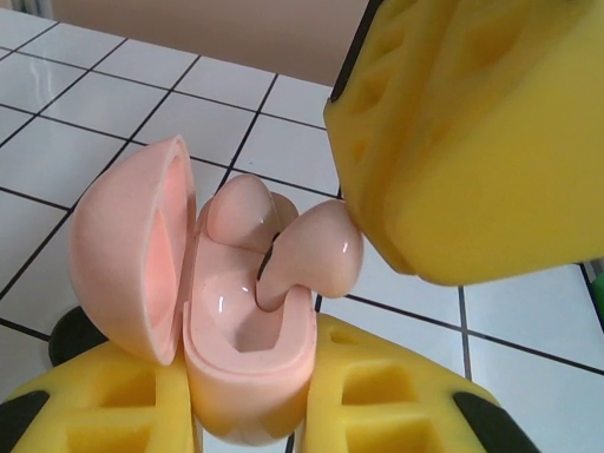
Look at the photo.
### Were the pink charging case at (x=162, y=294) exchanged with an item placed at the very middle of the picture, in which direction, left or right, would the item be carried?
Left.

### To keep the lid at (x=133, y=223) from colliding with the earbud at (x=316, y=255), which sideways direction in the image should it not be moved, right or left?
Right.

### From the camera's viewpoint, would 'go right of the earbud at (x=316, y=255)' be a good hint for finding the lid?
No.

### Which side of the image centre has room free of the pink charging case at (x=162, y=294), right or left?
Right.

